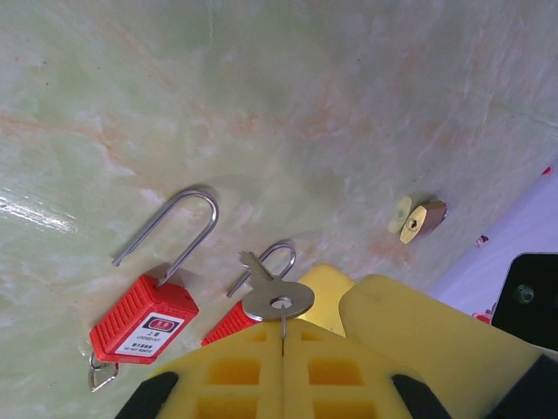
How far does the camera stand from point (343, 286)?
0.435 feet

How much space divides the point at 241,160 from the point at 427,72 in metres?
0.148

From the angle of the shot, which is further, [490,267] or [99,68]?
[490,267]

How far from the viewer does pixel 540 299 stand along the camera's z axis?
14.6 cm

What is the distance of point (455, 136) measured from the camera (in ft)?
1.035

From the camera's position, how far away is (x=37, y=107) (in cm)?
11.7

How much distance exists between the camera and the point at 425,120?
0.878 ft

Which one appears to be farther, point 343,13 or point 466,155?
point 466,155

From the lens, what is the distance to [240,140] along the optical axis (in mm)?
175

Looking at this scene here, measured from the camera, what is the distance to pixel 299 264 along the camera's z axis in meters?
0.285

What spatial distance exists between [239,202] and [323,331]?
0.128 m

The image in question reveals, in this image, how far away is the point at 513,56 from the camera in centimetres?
29.0

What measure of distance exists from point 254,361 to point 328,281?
0.238ft

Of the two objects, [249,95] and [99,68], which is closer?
[99,68]

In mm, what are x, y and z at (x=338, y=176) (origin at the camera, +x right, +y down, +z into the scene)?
(42, -23, 244)

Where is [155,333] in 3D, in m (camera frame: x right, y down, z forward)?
(-0.070, 0.070, 0.193)

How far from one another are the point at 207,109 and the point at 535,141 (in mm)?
500
